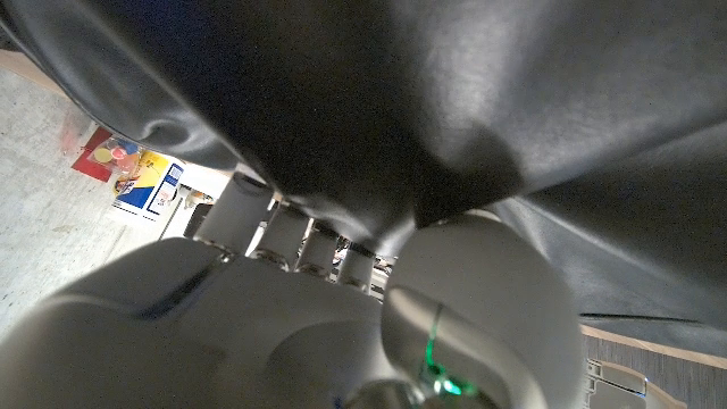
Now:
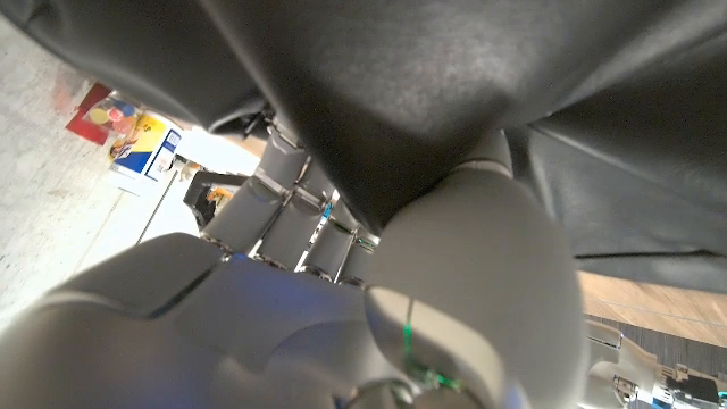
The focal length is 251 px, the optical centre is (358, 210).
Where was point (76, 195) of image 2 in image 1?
[80, 229]
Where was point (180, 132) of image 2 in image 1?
[182, 165]
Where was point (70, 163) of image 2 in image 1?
[76, 198]
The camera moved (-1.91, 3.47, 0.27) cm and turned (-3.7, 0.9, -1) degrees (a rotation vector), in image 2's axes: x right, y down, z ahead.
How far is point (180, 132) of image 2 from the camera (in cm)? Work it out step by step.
Match in image 1: (182, 165)
Lens distortion: small
Corrected for the turn = (182, 165) rotated by (3.7, -0.9, 1) degrees = (174, 144)
Shift in y = 144 - 132 = 12 px
Pixels from centre = 144 - 210 = -66 px
Depth = (focal length × move down - pixels from centre × move ahead) / shift = (251 × 3.47 - (-66) × 0.27) / 12 = (870.97 - (-17.82)) / 12 = 888.79 / 12 = 74.1 cm
